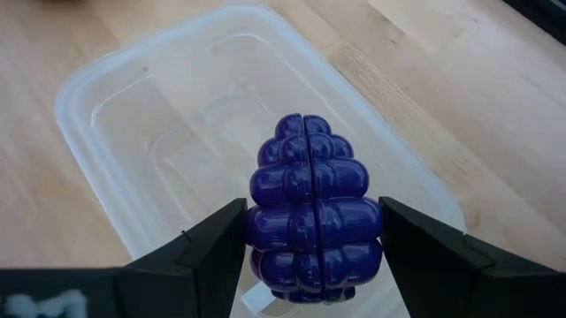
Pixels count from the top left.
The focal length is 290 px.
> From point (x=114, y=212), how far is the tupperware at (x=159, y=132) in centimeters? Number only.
5.4
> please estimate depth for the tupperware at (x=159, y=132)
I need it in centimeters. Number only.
18.3
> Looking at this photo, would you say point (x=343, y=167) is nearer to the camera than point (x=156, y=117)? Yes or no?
yes
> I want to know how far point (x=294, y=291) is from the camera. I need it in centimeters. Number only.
8.6
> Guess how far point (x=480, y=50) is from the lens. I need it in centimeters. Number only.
24.3
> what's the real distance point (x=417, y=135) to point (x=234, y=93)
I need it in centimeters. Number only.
13.3
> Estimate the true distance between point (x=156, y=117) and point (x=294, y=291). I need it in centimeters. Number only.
14.9
